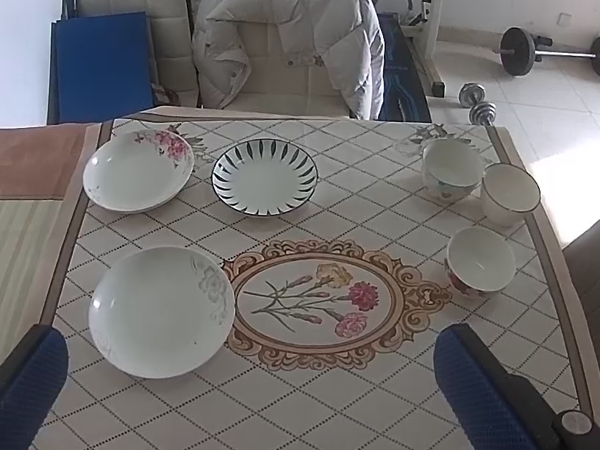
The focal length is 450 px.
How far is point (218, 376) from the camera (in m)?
0.564
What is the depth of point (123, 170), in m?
0.830
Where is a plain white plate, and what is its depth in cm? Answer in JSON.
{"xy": [162, 307], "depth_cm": 63.5}
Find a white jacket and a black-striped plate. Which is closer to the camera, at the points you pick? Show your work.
White jacket: at (321, 12), depth ≈ 123.7 cm
Black-striped plate: at (265, 175), depth ≈ 80.1 cm
Comparison: 80.1 < 123.7
Answer: black-striped plate
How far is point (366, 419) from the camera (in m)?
0.511
